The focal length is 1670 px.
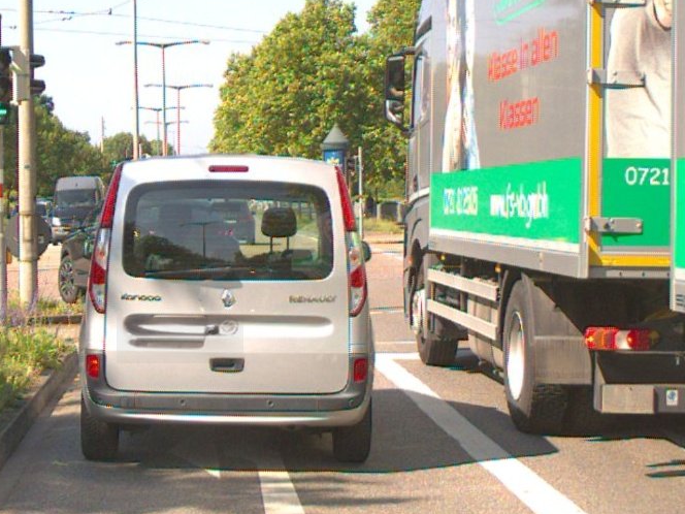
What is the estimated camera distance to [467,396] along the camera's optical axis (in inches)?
535

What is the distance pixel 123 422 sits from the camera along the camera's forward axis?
9.29 m

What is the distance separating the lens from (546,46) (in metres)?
9.53

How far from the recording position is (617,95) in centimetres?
935

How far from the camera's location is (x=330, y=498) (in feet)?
29.2

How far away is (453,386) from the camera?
14.4m

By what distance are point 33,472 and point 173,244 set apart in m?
1.49

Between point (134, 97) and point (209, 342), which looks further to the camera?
point (134, 97)

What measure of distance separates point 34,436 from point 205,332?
6.86ft

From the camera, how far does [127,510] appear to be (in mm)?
8283

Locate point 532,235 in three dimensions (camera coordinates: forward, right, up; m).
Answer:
(11.28, 1.27, 0.14)

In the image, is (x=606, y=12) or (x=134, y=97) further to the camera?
(x=134, y=97)

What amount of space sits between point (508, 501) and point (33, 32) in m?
13.7

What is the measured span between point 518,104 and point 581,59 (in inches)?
93.3

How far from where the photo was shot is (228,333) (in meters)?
9.39

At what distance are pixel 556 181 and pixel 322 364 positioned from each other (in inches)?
64.6

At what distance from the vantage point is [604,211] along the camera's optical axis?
31.0ft

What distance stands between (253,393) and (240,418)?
0.15m

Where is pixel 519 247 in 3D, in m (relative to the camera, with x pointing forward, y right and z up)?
(11.70, 1.22, 0.06)

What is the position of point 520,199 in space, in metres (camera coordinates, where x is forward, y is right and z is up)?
(11.63, 1.22, 0.38)
